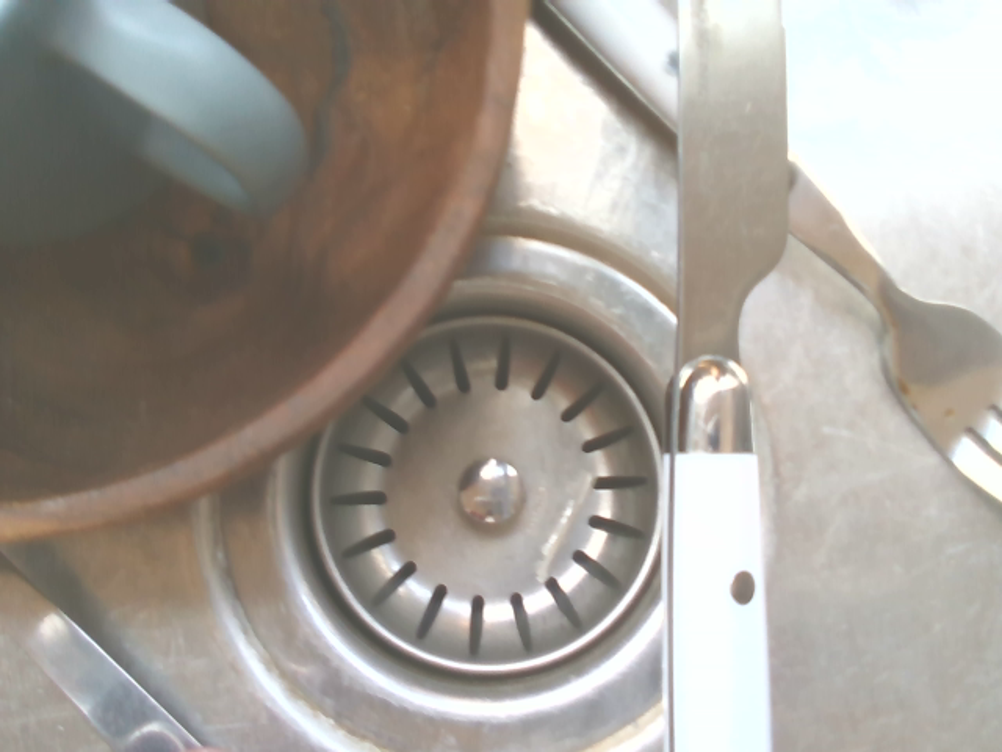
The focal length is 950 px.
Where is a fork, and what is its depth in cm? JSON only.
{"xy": [926, 347], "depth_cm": 20.3}
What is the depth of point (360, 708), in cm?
19.5
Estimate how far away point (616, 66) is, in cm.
20.5
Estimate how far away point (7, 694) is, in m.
0.193
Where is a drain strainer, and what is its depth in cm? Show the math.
Location: (489, 489)
Endpoints: (369, 627), (618, 378)
Apparent span = √((618 − 369)² + (627 − 378)²) = 352 px
Real span ≈ 7.7 cm
Distance from the camera = focal length × real span ÷ apparent span = 950 × 7.7 ÷ 352 = 20.8 cm
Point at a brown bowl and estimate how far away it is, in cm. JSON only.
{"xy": [235, 314], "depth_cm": 19.2}
